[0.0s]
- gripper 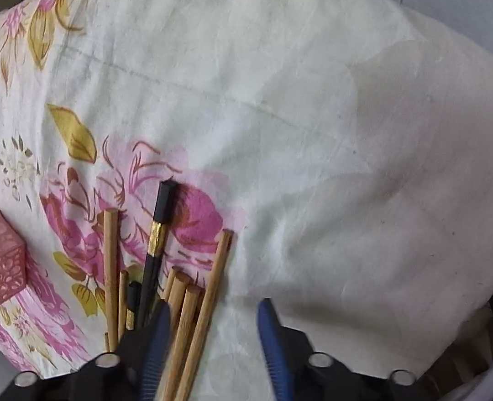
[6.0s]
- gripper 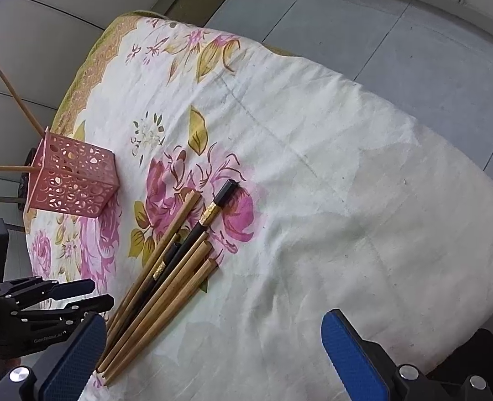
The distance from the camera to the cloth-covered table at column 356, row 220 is 6 inches.
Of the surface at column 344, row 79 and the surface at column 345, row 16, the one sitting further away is the surface at column 345, row 16.
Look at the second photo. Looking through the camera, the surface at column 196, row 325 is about 8 inches away.
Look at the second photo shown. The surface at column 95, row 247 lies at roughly 13 inches from the camera.
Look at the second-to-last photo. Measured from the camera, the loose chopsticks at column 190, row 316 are 6 inches away.
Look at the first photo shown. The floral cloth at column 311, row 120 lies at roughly 4 inches from the camera.
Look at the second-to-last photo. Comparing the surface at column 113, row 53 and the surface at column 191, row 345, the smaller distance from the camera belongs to the surface at column 113, row 53.
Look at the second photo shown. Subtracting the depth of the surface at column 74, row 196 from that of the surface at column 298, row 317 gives -5 inches.
